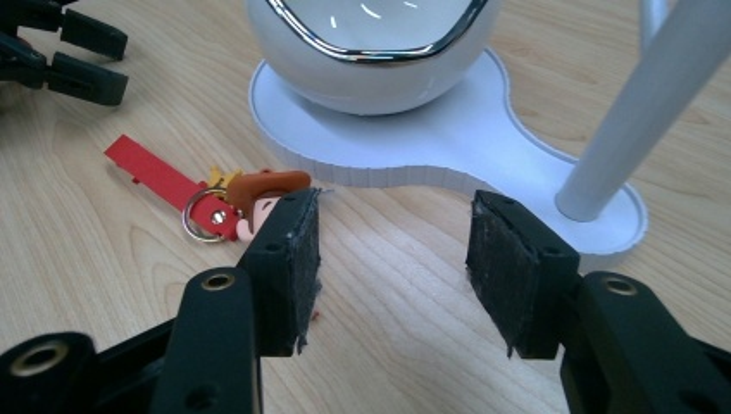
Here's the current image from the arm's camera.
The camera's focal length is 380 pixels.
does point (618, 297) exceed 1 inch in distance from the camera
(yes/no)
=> Yes.
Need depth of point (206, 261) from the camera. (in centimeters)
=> Estimated at 18.4 centimeters.
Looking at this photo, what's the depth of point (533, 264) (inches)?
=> 2.8 inches from the camera.
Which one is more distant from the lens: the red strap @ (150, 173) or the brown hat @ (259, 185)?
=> It would be the red strap.
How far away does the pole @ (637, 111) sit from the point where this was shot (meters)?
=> Approximately 0.127 meters.
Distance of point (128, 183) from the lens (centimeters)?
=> Its depth is about 21.9 centimeters.
